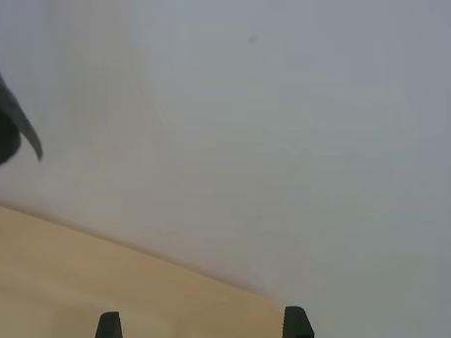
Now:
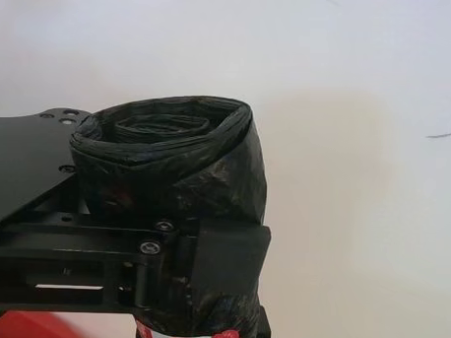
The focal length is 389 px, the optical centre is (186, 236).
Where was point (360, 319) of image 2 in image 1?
[188, 99]
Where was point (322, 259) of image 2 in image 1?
[139, 40]
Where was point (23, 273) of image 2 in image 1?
on the gripper
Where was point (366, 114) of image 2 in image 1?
out of view
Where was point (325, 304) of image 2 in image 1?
[155, 90]
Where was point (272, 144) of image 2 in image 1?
out of view
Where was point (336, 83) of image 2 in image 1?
out of view
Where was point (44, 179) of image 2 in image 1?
out of view
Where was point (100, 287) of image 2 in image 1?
on the gripper
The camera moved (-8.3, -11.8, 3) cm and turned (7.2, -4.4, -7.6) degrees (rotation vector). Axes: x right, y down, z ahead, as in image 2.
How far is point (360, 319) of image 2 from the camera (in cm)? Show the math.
Match in image 1: (188, 99)
Lens distortion: small
With the camera's turn undone = (188, 99) rotated by (-7.2, 4.4, 7.6) degrees = (232, 155)
Parallax in y = 155 − 319 = -164 px
Pixels from centre = 155 − 236 = -81 px
Depth = (focal length × move down − pixels from centre × move ahead) / parallax = (389 × (-11.8) − (-81) × 3) / (-164) = (-4590.2 − (-243)) / (-164) = -4347.2 / (-164) = 26.5 cm
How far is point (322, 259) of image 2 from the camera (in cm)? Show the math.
Match in image 1: (139, 40)
Lens distortion: small
With the camera's turn undone = (139, 40) rotated by (-7.2, 4.4, 7.6) degrees = (192, 96)
Parallax in y = 96 − 259 = -163 px
Pixels from centre = 96 − 236 = -140 px
Depth = (focal length × move down − pixels from centre × move ahead) / parallax = (389 × (-11.8) − (-140) × 3) / (-163) = (-4590.2 − (-420)) / (-163) = -4170.2 / (-163) = 25.6 cm
